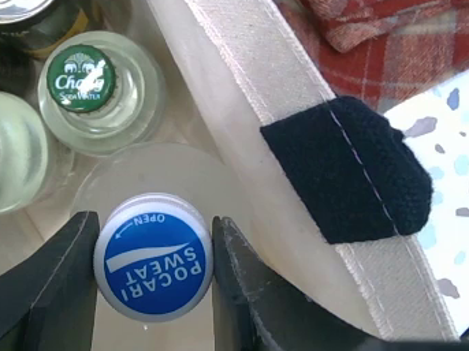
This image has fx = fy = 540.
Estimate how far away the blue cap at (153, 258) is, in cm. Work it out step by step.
True size ≈ 3.0 cm
Edge pixels: (153, 194), (153, 321)
Apparent size = 321 − 194 = 127 px
Distance from the camera = focal length × true size ÷ apparent size = 540 × 3.0 ÷ 127 = 12.8 cm
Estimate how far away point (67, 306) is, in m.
0.101
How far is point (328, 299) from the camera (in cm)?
16.1
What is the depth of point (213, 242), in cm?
13.1
